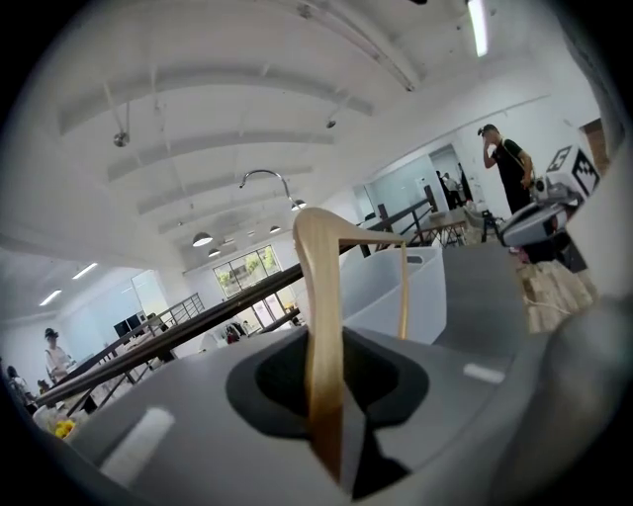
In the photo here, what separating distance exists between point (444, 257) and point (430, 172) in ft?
17.355

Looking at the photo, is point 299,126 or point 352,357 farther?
point 299,126

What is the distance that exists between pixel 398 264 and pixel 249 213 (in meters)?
6.590

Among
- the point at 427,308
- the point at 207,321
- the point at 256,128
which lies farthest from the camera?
the point at 256,128

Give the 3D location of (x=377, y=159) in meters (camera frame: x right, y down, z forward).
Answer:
(1.495, -2.573, 3.587)

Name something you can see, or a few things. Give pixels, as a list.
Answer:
- hanger (322, 327)
- container (385, 295)

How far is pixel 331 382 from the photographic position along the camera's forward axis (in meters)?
0.083

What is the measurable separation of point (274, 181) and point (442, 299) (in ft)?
18.165

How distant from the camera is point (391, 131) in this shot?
3.004 meters

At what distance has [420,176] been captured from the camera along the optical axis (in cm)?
437.3

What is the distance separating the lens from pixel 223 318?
0.565 meters

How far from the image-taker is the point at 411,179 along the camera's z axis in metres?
4.619

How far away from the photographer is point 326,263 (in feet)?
0.369

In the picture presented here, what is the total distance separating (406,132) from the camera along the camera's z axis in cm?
275.6

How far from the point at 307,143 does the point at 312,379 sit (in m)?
4.893

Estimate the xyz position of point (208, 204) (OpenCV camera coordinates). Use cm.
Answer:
(-368.3, -156.1, 396.1)

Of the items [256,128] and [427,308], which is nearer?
[427,308]

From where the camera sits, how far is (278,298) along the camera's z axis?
8.295 meters
